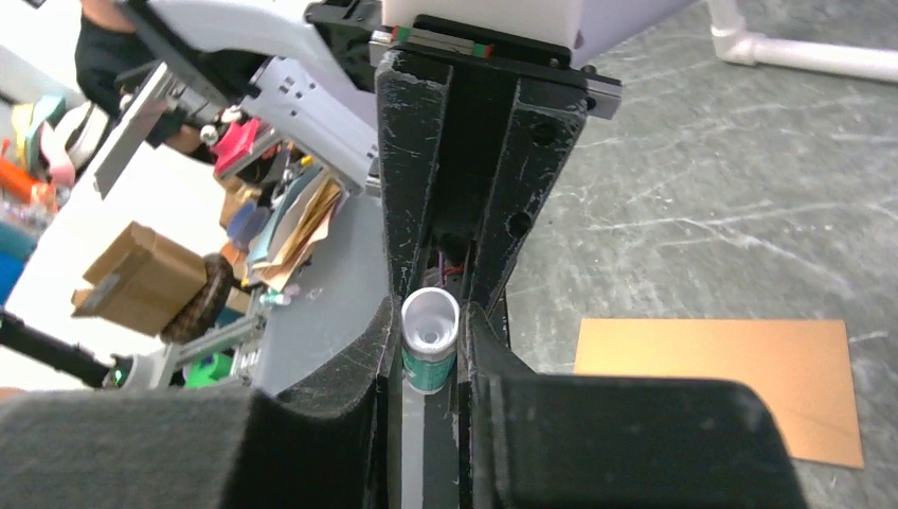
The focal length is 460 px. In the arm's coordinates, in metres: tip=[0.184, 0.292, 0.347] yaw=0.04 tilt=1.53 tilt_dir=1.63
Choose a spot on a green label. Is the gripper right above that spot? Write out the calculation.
Green label: pixel (428, 373)
Going straight down, the gripper lands at: (677, 486)
Gap right in the image ~ -0.007 m
Gap up in the image ~ -0.019 m (measured in the arm's xy plane; from this camera angle, the point appears above the landing spot)
Image right, in the arm's axes = (cos(yaw), sin(yaw)) = (cos(0.04), sin(0.04)) = (0.999, 0.040)
Image up, in the arm's axes = (-sin(yaw), cos(yaw)) = (-0.040, 0.999)
Move = gap right * image right + gap up * image up = -0.007 * (0.999, 0.040) + (-0.019) * (-0.040, 0.999) = (-0.006, -0.019) m
Goal = tip + move = (0.184, 0.292) + (-0.006, -0.019) = (0.178, 0.273) m
Distance to move = sqrt((-0.006)**2 + (-0.019)**2) = 0.01992 m
Lined up (within 0.02 m)? 0.01992 < 0.02, so yes
